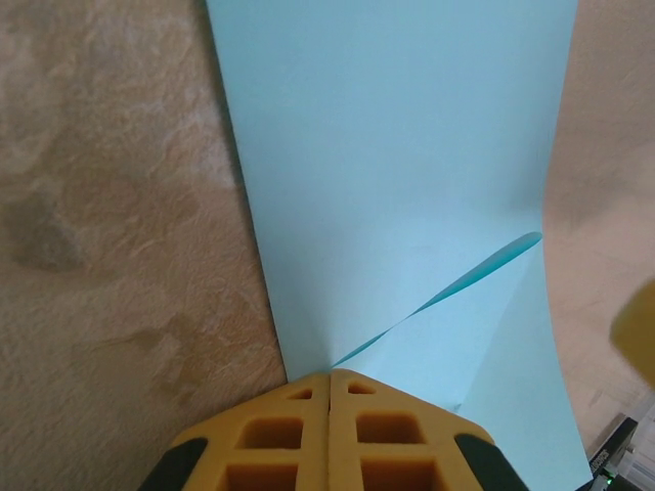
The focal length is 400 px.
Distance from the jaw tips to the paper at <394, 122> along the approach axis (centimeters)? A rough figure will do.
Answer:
1
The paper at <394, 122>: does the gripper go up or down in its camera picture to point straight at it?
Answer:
up
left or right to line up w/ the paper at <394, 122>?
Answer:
right
